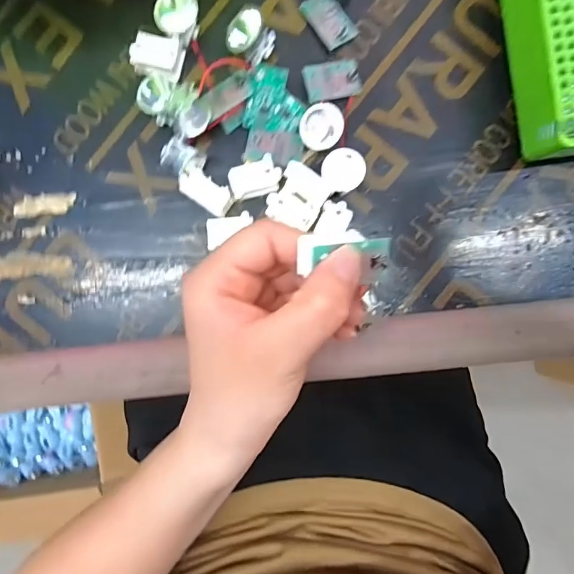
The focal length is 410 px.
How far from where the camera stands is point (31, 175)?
234mm

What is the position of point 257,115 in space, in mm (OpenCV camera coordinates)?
(-18, -98, 232)

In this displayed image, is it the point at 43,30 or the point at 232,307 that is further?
the point at 43,30

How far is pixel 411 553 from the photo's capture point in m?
0.28

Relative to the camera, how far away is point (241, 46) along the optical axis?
0.22 m

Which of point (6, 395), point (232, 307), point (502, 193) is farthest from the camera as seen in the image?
point (502, 193)

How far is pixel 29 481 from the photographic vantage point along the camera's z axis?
2.722 feet

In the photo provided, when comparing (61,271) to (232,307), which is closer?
(232,307)

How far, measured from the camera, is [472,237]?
24.8cm

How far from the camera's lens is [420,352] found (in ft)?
0.77

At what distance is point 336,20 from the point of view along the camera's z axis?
0.24m

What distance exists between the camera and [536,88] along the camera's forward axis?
0.715ft

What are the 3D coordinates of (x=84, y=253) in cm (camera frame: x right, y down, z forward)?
(-12.0, -2.0, 23.6)

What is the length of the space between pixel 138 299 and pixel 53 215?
7.2 cm

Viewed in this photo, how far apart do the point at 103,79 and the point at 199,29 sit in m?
0.06

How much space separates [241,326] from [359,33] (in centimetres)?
19.1

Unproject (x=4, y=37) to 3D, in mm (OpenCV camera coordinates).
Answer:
(-168, -149, 232)

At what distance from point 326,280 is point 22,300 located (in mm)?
189

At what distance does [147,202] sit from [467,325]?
0.649ft

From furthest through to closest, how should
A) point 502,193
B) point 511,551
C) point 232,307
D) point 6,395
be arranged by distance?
point 511,551 → point 502,193 → point 6,395 → point 232,307

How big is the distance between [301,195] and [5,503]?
94.9 centimetres

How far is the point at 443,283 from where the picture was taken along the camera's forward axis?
248mm

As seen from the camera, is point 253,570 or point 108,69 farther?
point 253,570
